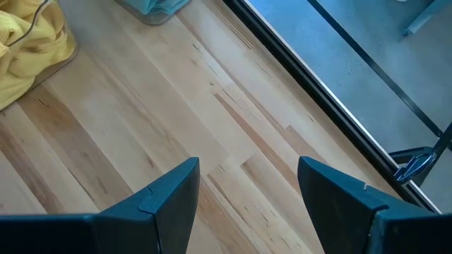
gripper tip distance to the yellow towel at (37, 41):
32 centimetres.
